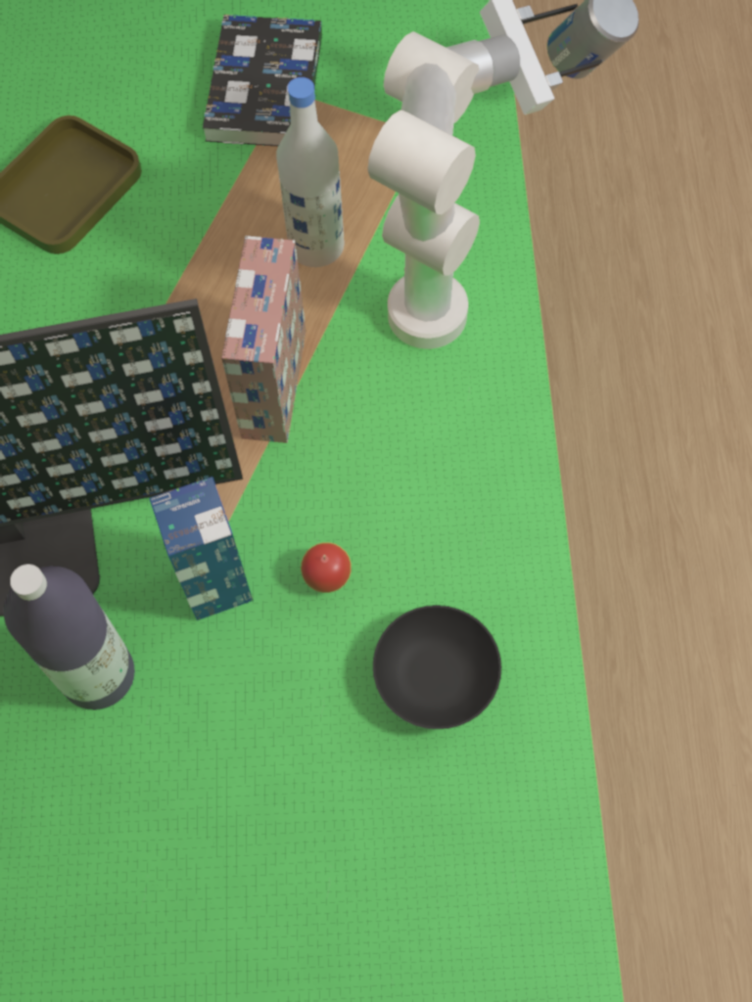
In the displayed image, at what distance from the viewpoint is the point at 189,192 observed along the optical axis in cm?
176.7

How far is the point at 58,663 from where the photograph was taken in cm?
130.1

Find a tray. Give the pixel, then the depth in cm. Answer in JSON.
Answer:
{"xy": [66, 183], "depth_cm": 177.3}

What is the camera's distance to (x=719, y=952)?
2109 millimetres

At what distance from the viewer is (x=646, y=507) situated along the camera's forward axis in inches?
96.11

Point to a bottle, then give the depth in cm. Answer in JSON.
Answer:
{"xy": [69, 636], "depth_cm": 125.6}

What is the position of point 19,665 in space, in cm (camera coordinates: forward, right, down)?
(149.1, -41.8, 19.3)

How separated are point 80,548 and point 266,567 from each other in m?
0.227

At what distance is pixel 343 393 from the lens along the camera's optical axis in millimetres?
1633

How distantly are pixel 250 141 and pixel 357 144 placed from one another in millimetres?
152

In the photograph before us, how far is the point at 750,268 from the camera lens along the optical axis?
266.1cm

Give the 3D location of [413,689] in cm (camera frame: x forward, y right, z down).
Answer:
(146.7, 4.3, 21.8)

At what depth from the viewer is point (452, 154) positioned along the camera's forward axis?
1319mm

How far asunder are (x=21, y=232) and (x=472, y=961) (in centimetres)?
110.2

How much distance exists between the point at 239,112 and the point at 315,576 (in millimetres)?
716

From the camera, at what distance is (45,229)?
174.2 cm

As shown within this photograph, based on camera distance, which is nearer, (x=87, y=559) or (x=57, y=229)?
(x=87, y=559)

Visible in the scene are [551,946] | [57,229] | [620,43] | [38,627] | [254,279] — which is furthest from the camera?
[57,229]

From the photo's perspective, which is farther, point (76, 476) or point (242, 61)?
point (242, 61)
